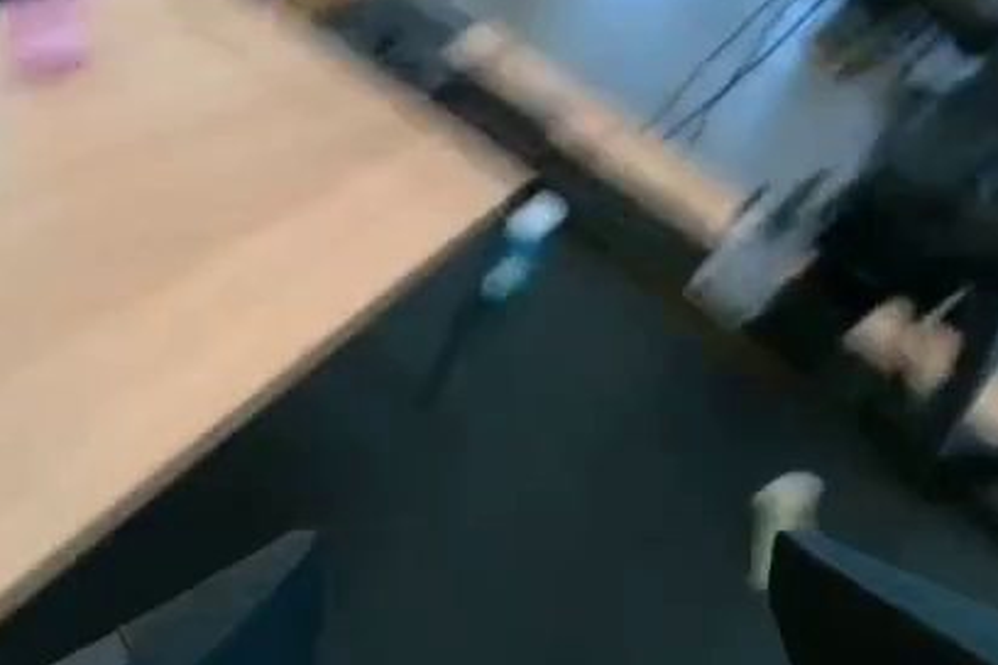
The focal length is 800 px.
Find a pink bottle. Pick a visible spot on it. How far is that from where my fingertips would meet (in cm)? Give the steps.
Where the fingertips would meet: at (547, 569), depth ≈ 11.0 cm
Pink bottle: at (52, 45), depth ≈ 30.1 cm
Forward = object depth - fingertip depth = 30.1 - 11.0 = 19.1 cm
Right of the fingertips ≈ -17.2 cm
Down from the fingertips ≈ -16.7 cm
Straight-line distance = sqrt(forward^2 + right^2 + down^2) = sqrt(19.1^2 + (-17.2)^2 + (-16.7)^2) = 30.7 cm
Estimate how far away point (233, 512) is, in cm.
37.6
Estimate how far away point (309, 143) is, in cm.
31.8
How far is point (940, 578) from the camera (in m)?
0.498
